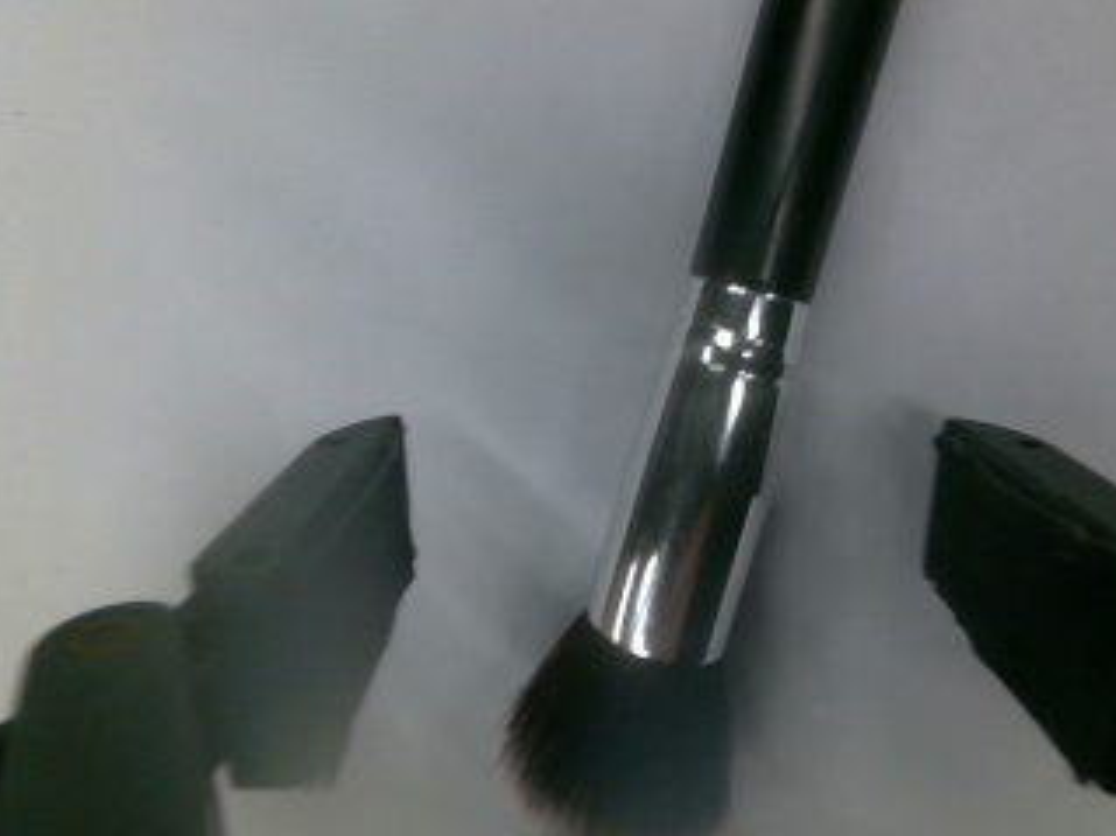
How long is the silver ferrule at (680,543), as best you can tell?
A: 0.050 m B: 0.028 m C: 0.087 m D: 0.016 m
A
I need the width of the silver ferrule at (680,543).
0.018 m
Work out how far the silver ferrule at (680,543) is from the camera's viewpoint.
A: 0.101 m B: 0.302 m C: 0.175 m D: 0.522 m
A
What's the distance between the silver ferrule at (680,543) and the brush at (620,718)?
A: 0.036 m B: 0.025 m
B
